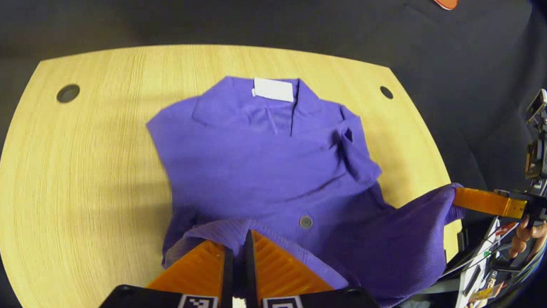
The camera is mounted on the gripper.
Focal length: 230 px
Please tell me the depth of the tabletop located at 83,191 as seen from the camera. Report lengths in cm. Just the number.
Answer:
25.0
